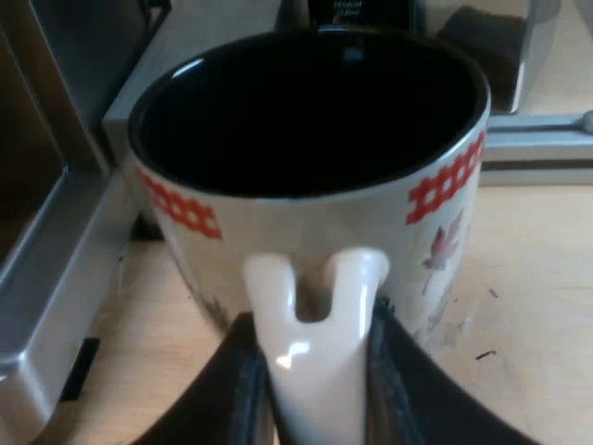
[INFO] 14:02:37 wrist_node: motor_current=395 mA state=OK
Q: In terms of distance from the camera, does the surface at (x=157, y=44) exceed the surface at (x=94, y=418)? Reply YES or NO.
A: YES
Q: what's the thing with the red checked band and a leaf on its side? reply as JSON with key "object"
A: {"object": "cup"}
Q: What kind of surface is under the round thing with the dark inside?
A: It's on a light wood-looking surface.
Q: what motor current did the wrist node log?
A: The wrist node logged a motor current of 395 mA.
Q: Distance of the surface at (x=67, y=240) from the lens? Reply in plain English.
A: Seen from the camera, the surface at (x=67, y=240) lies at a depth of 0.276 m.
Q: The surface at (x=348, y=331) and the mug at pixel (x=310, y=176): which one is nearer to the camera? Reply in plain English.
A: Between the surface at (x=348, y=331) and the mug at pixel (x=310, y=176), the one closer to the camera is the surface at (x=348, y=331).
Q: The surface at (x=528, y=245) or the surface at (x=352, y=199), farther from camera? Reply in plain English.
A: Of the pair the surface at (x=528, y=245) and the surface at (x=352, y=199), the one farther out is the surface at (x=528, y=245).
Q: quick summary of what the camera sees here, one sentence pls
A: A white cup with a black interior, red checks and a leaf print stands among metal frame parts, with a white forked piece and black gripper parts in front of it.
